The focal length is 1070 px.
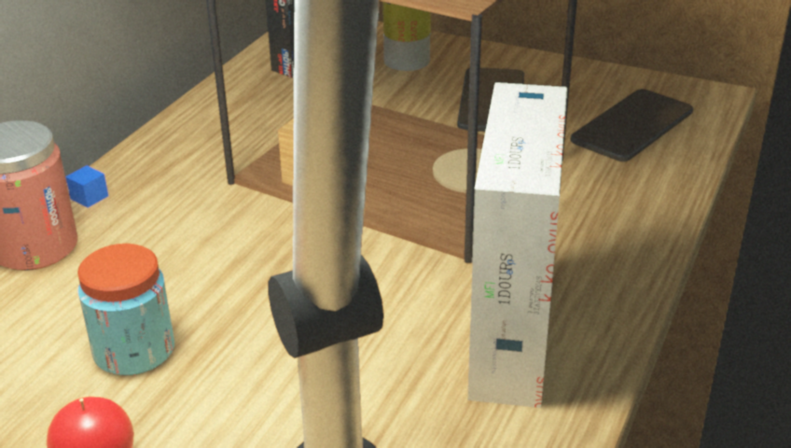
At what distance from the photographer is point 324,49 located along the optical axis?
531mm

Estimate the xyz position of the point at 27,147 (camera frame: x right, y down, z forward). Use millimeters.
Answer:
(-335, -70, 978)

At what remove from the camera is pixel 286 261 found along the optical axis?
1.037m

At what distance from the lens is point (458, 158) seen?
1175mm

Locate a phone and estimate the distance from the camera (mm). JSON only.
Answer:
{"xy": [631, 125], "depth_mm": 1234}

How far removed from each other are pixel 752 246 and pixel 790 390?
1.660 feet

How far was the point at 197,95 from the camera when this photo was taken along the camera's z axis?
1.325m

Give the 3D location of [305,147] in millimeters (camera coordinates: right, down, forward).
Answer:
(-49, -41, 581)

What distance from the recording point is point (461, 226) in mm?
1073

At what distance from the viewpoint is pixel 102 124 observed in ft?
4.230

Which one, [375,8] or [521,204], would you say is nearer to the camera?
[375,8]

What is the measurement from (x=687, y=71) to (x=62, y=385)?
954 millimetres

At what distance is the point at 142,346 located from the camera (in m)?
0.886

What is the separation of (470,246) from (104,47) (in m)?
0.530

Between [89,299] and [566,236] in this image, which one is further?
[566,236]

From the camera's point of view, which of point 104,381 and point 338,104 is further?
point 104,381

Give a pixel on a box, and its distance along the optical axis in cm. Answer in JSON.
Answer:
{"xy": [515, 244], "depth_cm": 78.1}

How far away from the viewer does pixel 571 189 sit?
1.138m

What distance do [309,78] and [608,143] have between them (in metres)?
0.713
